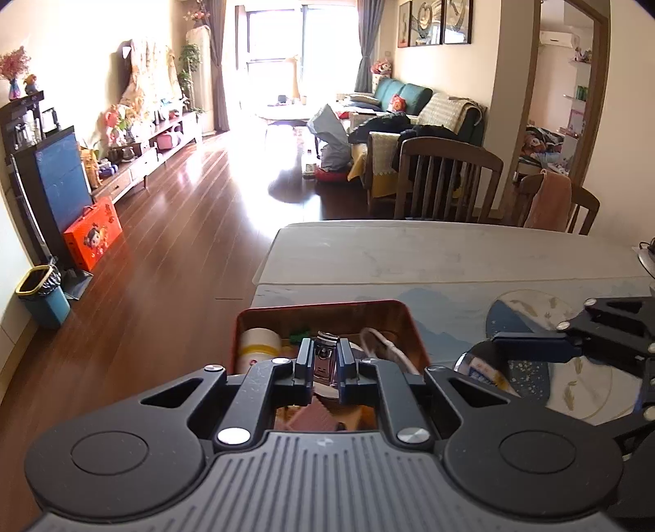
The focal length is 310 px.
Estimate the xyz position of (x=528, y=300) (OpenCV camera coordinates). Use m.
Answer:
(0.334, 0.045, 0.419)

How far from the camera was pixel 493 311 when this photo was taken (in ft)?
1.318

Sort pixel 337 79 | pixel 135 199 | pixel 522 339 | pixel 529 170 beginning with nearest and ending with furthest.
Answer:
pixel 522 339 → pixel 135 199 → pixel 529 170 → pixel 337 79

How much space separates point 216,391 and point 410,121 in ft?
8.391

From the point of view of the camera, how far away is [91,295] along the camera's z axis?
1432 millimetres

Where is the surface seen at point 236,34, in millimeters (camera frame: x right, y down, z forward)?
(-1343, -3682, 3535)

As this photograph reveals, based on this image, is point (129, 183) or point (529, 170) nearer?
point (129, 183)

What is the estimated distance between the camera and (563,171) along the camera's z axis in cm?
225.5

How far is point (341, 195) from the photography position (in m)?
2.451

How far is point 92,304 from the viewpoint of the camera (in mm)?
1383

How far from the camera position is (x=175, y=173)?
2876mm

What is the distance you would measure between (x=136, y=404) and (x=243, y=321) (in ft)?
0.825

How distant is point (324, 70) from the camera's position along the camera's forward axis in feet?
13.093

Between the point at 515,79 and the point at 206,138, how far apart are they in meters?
4.009

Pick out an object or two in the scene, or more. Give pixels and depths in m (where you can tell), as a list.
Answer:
- shiny metal clipper (326,355)
- table (450,254): 0.511 m
- white cable (389,348)

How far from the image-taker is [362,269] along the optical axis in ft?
1.553

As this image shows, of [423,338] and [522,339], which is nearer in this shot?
[522,339]

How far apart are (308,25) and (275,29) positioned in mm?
519
